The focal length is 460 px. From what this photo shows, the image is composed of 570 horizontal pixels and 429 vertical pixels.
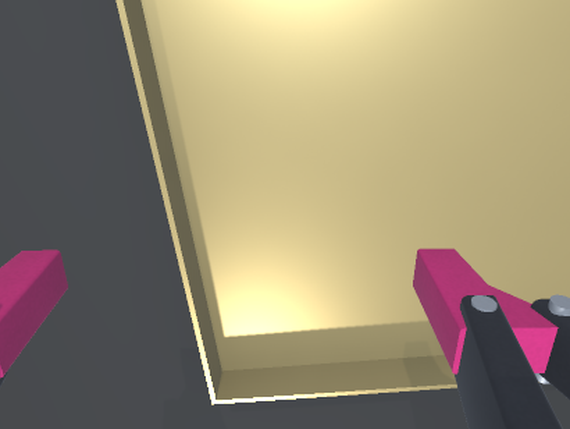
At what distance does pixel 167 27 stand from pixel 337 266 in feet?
0.366

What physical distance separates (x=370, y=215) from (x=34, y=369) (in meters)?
0.176

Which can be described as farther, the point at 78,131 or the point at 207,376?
the point at 207,376

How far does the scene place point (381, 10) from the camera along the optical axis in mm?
149

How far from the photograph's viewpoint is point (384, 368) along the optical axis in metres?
0.207

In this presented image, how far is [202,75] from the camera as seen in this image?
0.159m

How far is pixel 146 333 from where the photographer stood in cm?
21.3

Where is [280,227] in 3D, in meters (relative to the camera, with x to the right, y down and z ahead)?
(-0.002, 0.005, 0.184)

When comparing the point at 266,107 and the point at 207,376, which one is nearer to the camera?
the point at 266,107

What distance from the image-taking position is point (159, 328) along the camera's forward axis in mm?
211

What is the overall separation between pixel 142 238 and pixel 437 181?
0.121 metres

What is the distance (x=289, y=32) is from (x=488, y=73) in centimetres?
7.0

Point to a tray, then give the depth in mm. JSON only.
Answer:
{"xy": [385, 135], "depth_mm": 167}

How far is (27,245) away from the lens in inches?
7.64

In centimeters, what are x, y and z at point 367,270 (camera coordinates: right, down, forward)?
(3.5, 2.3, 19.2)

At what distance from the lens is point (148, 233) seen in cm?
19.0

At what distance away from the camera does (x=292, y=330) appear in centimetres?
20.6
